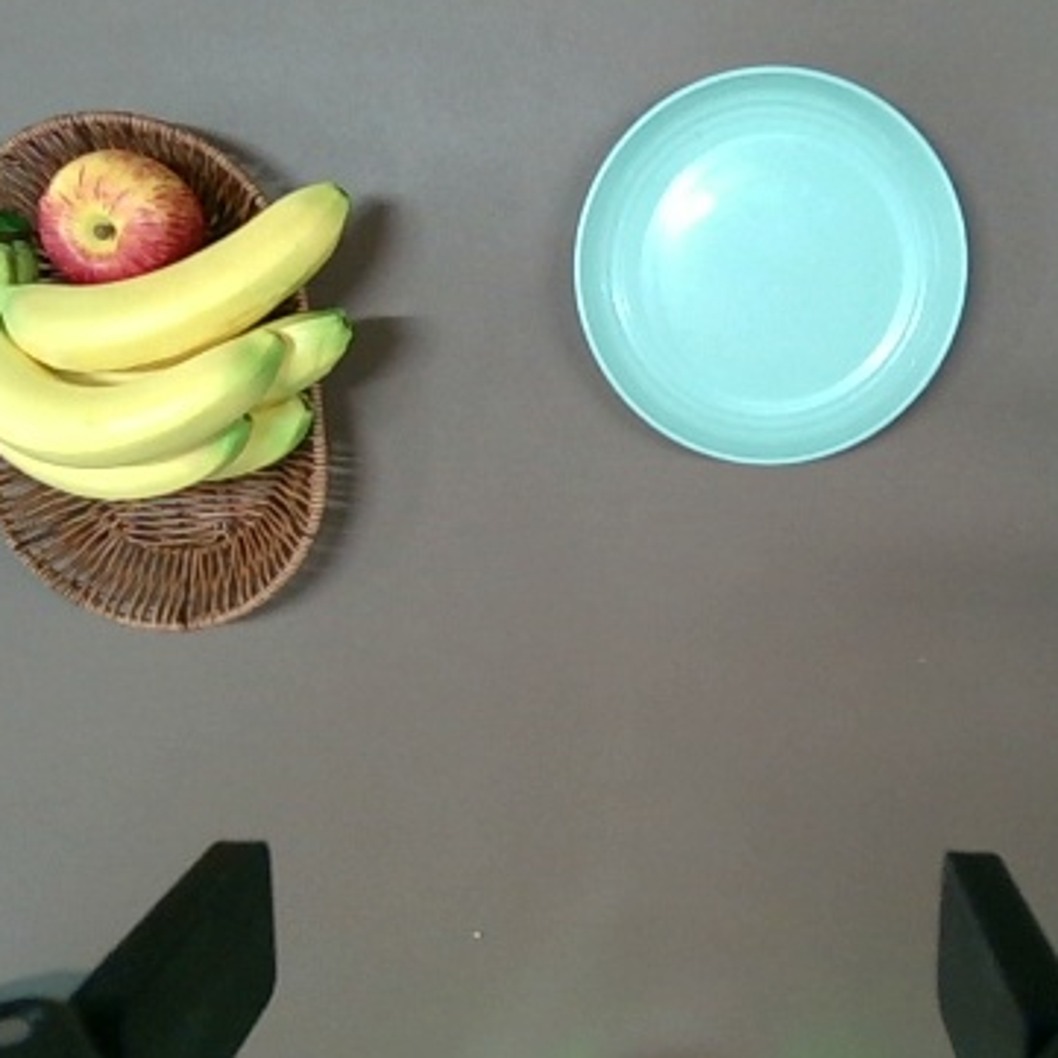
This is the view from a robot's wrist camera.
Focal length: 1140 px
Is the smooth round mint plate @ column 772, row 262 on the right-hand or left-hand side of the wicker basket @ column 186, row 561 in this picture?
Right.
Should the smooth round mint plate @ column 772, row 262 go down or up in the frame in order to reach the wicker basket @ column 186, row 561?
Down.
Based on the photo, is the smooth round mint plate @ column 772, row 262 narrow enough to grip with fingers that open to 40 cm? Return a boolean.
True
